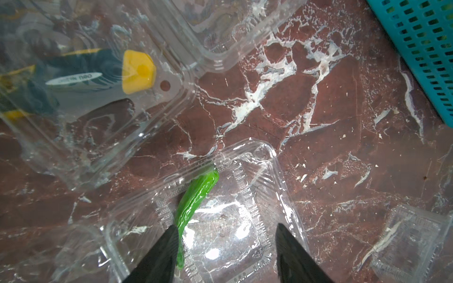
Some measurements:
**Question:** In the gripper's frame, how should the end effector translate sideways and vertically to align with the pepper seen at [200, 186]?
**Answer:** left: 2.5 cm / down: 2.1 cm

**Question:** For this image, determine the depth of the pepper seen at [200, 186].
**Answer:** 15.9 cm

